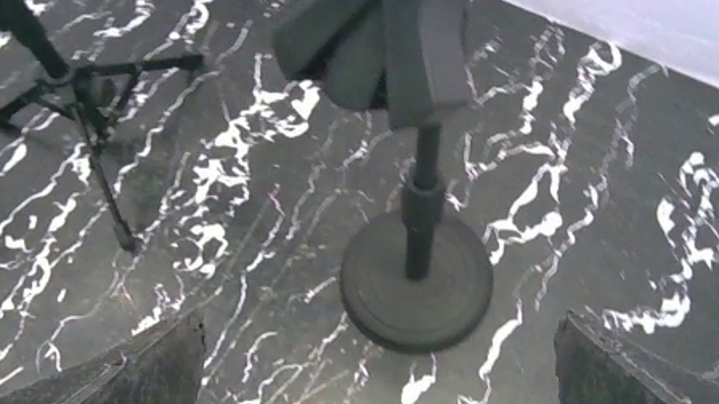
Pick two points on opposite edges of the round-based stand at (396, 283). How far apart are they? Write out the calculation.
Physical size: about 10.8 cm
Edges: (341, 283), (491, 283)
Size in pixels = 491 - 341 = 150 px
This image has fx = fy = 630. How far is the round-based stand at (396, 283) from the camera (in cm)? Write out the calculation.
Depth = focal length * physical size / size in pixels = 630 * 10.8 / 150 = 45.4 cm
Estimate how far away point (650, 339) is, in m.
0.441
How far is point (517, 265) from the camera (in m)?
0.465
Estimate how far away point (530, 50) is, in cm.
54.4
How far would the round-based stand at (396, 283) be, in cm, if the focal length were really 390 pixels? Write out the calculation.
Depth = focal length * physical size / size in pixels = 390 * 10.8 / 150 = 28.1 cm
